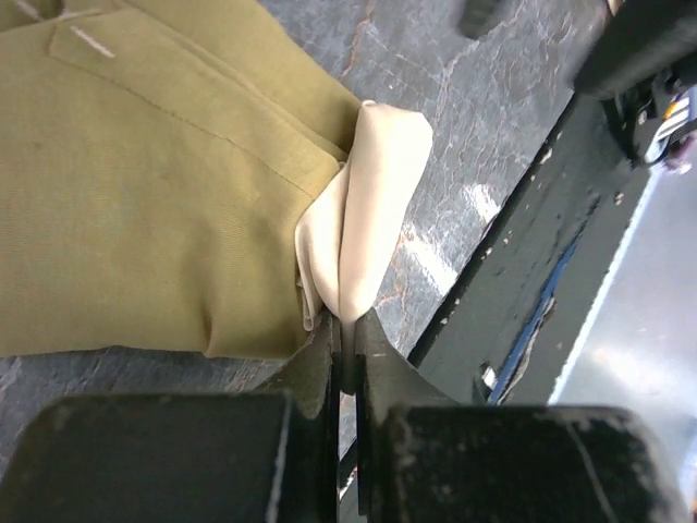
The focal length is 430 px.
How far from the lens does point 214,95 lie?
0.354 feet

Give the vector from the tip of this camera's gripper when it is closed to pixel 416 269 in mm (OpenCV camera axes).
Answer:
(28, -16, 34)

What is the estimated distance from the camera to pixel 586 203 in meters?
0.269

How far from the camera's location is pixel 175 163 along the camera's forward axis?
0.342 feet

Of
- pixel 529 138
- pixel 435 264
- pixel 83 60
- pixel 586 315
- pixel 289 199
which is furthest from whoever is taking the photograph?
pixel 586 315

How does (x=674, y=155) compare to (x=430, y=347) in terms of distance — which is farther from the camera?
(x=674, y=155)

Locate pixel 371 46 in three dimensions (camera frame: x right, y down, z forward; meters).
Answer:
(0.006, -0.080, 0.156)

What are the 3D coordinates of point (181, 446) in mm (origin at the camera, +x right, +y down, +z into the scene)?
(-13, 14, 32)

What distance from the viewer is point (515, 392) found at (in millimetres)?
235

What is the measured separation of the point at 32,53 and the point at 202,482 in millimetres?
99

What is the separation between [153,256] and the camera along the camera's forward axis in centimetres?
10.4

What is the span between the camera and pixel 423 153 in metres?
0.135

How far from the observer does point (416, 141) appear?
0.433 ft

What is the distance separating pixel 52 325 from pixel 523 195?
0.213 metres

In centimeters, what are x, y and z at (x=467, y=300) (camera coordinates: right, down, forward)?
(5.5, 1.8, 20.6)

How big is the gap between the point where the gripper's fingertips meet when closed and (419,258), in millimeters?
50

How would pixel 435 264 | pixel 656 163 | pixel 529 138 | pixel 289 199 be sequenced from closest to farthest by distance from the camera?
pixel 289 199 → pixel 435 264 → pixel 529 138 → pixel 656 163

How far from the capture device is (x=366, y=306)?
5.13 inches

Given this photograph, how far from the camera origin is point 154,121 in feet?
0.330

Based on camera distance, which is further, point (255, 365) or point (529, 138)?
point (529, 138)

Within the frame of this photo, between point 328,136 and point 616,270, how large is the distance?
265 mm

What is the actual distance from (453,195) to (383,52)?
0.223ft

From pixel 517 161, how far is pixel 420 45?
85mm

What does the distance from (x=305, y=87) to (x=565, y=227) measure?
195 mm

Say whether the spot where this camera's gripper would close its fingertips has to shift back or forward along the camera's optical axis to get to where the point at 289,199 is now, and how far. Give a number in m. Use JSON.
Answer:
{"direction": "back", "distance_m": 0.026}

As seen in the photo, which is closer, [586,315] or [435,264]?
[435,264]

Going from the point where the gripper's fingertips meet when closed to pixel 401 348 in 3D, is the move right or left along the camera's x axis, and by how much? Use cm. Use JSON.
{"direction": "right", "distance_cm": 2.2}
